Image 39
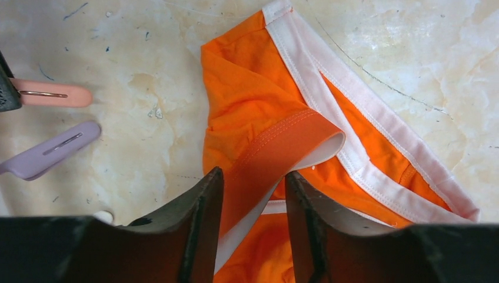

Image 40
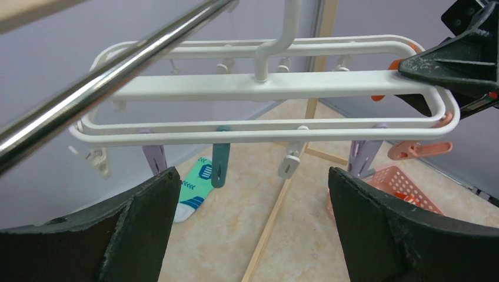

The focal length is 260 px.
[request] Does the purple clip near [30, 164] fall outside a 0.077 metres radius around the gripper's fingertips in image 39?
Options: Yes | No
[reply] Yes
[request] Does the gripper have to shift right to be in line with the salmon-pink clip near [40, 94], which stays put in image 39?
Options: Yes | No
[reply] No
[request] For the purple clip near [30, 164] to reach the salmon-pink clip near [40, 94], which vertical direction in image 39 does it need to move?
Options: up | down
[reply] up
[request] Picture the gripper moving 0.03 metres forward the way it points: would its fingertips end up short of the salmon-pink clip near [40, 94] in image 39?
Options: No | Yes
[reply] Yes
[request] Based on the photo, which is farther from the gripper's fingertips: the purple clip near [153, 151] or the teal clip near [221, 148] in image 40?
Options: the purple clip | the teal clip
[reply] the purple clip
